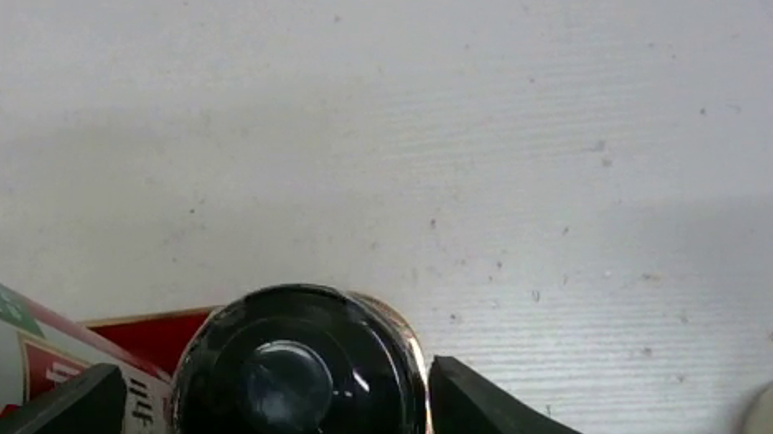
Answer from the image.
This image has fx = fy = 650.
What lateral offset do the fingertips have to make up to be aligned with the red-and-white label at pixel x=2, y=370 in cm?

left by 4.6

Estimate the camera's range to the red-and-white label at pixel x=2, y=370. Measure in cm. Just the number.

11.2

